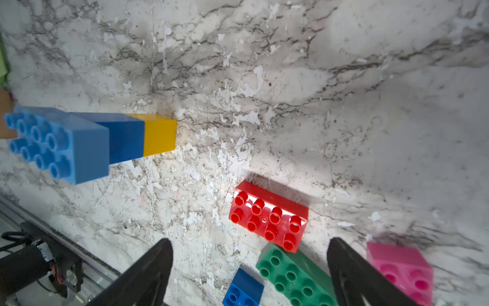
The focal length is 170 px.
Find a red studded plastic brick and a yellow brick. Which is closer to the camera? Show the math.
Red studded plastic brick: at (274, 217), depth: about 14.1 cm
Yellow brick: at (160, 126), depth: about 16.8 cm
Comparison: 14.1 < 16.8
Answer: red studded plastic brick
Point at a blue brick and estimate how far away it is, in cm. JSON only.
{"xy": [62, 141], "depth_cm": 9.5}
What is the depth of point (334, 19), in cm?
12.2
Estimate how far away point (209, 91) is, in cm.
16.7
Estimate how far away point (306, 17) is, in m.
0.128
